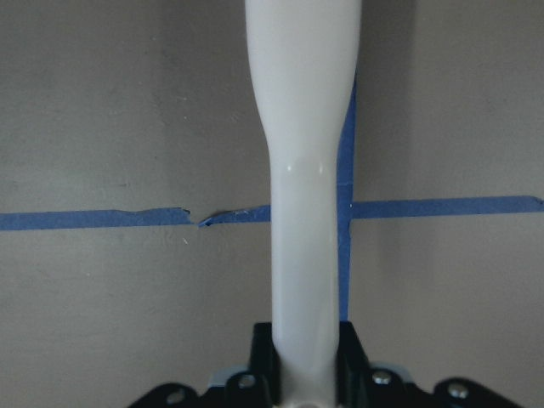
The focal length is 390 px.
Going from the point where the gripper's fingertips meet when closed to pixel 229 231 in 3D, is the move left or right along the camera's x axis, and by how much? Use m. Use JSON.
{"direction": "left", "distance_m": 0.037}

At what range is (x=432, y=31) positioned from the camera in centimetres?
18.4

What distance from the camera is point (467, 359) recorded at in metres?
0.250

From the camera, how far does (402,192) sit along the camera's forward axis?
21.1cm

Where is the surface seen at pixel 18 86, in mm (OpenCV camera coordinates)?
(-125, -56, 189)

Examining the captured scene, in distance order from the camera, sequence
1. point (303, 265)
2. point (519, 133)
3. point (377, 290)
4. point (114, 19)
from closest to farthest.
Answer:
point (303, 265) < point (114, 19) < point (519, 133) < point (377, 290)

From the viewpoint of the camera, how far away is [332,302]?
136 mm

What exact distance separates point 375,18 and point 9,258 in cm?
23.2

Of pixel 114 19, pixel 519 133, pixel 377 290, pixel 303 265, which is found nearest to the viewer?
pixel 303 265

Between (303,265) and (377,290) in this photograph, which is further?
(377,290)

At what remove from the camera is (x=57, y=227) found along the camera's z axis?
214 millimetres

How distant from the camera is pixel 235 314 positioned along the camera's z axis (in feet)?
0.772

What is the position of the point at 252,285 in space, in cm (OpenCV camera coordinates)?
(-1.4, 4.9, 22.9)

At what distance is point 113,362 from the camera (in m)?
0.246

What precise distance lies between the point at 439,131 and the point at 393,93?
0.032 m

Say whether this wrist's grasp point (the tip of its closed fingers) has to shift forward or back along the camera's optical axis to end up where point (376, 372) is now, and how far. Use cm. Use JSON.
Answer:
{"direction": "back", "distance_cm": 4.3}

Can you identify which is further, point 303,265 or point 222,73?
point 222,73

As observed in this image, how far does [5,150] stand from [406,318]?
24.1cm

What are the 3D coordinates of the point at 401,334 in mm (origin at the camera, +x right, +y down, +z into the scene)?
(77, 82, 242)

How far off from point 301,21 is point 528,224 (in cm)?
17.5

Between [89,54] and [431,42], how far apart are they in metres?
0.161

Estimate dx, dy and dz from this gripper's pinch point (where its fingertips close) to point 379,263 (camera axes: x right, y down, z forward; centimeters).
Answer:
(4.8, -2.4, 6.6)

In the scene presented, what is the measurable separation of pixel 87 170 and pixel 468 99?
197mm

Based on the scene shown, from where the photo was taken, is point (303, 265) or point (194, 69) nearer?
point (303, 265)

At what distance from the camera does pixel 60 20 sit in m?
0.180

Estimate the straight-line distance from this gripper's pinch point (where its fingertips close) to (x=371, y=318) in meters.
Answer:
0.092

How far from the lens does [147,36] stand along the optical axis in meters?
0.183
